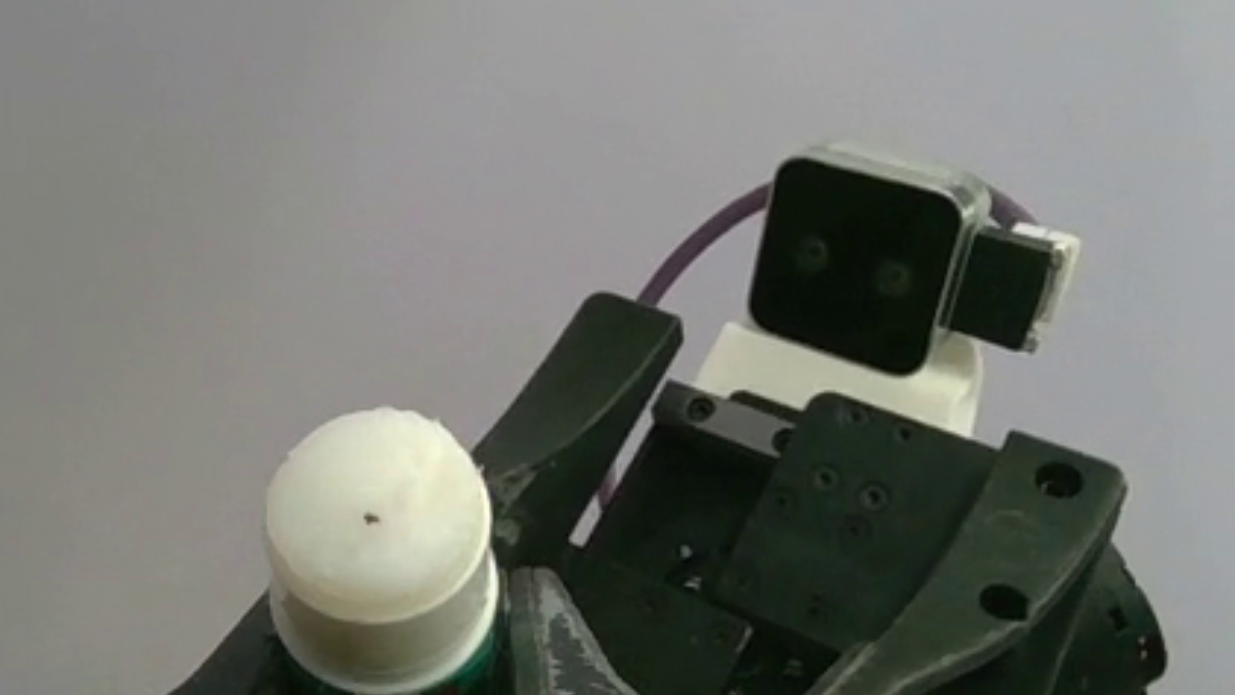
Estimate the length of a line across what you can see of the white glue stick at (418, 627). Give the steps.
Actual size ≈ 1.7 cm
Opposite edges: (281, 637), (492, 622)
Apparent size = √((492 - 281)² + (637 - 622)²) = 212 px
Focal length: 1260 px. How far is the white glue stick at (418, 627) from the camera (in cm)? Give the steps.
Depth = focal length × actual size / apparent size = 1260 × 1.7 / 212 = 10.1 cm
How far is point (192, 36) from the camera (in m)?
0.762
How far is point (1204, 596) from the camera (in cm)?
72.9
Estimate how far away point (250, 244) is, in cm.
77.2
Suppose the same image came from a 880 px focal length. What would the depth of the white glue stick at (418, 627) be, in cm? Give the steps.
Depth = focal length × actual size / apparent size = 880 × 1.7 / 212 = 7.1 cm
